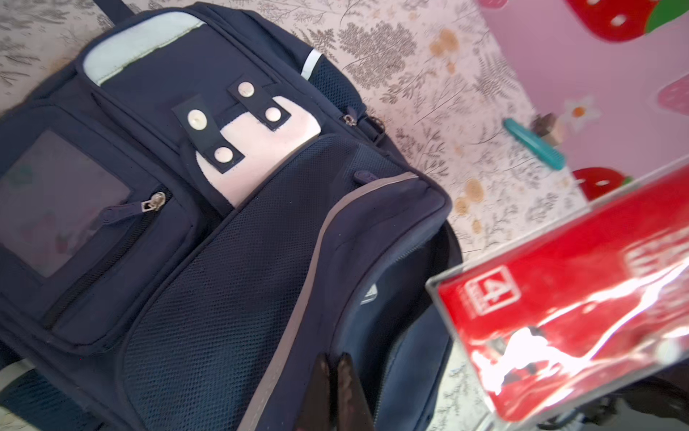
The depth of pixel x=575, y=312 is 121 mm.
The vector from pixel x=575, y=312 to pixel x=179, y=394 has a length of 212 mm.
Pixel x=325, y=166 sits 217 mm from the camera.
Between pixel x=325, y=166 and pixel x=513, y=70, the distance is 556 mm.
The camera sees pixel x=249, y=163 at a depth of 205 mm.
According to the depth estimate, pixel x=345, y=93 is 280 mm from the camera.
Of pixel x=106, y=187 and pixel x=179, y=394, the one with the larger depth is pixel x=106, y=187.
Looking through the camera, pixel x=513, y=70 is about 544 mm away.
